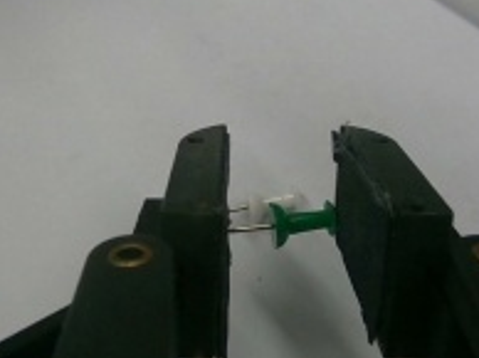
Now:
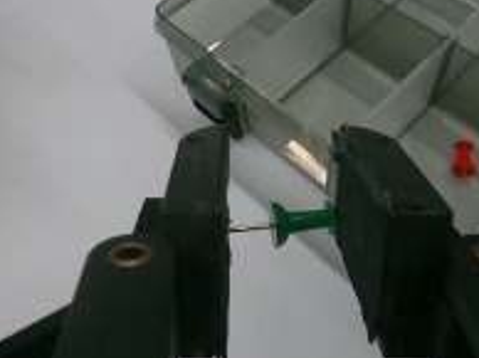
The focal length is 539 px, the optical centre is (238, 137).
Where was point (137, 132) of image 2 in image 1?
out of view
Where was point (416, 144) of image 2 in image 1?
out of view
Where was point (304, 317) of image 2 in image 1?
out of view
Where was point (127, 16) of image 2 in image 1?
out of view
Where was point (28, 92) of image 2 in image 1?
out of view
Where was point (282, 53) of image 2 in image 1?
out of view
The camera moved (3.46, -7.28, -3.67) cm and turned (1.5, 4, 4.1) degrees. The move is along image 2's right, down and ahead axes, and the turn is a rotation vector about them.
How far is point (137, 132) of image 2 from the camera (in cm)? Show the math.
In image 1: out of view, so can't triangulate
Depth ≈ 23.7 cm
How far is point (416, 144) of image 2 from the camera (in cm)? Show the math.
In image 1: out of view, so can't triangulate
Depth ≈ 21.9 cm
